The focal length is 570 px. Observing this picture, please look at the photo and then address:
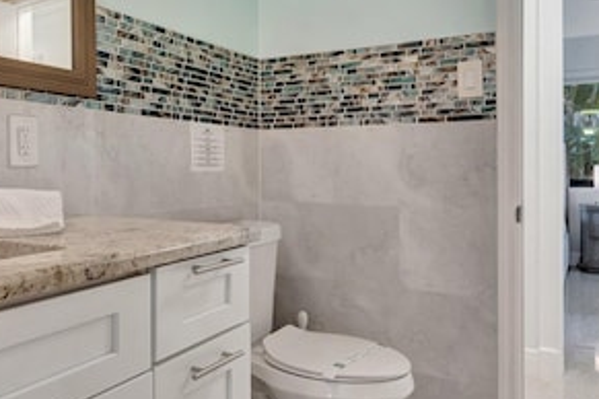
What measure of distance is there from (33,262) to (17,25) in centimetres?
85

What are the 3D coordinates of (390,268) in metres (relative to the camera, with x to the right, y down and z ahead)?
(0.33, 0.25, 2.20)

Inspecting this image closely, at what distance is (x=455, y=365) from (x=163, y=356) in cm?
135

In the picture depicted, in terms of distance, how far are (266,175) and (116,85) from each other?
0.86 m

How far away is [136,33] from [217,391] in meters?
1.13

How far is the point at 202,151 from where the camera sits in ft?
6.80

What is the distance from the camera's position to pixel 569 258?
6.03m

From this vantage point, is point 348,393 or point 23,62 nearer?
point 23,62

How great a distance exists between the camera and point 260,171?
2411 millimetres

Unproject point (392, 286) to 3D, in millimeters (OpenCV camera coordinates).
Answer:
(338, 319, 2197)

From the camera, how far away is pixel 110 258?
91cm

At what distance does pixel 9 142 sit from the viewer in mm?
1382

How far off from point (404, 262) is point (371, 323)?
278 millimetres

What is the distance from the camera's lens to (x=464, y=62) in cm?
202

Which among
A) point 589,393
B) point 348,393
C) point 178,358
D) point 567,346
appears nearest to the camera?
point 178,358

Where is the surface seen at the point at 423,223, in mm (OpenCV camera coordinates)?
(441, 78, 2125)

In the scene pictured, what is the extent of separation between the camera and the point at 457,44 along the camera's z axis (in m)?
2.03

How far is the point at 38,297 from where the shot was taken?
2.64 ft

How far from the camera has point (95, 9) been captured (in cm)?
161

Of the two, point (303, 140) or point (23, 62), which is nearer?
point (23, 62)

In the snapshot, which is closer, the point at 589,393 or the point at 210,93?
the point at 210,93

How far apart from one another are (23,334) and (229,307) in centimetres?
53

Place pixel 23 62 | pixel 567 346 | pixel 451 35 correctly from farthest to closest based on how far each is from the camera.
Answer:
pixel 567 346 > pixel 451 35 > pixel 23 62
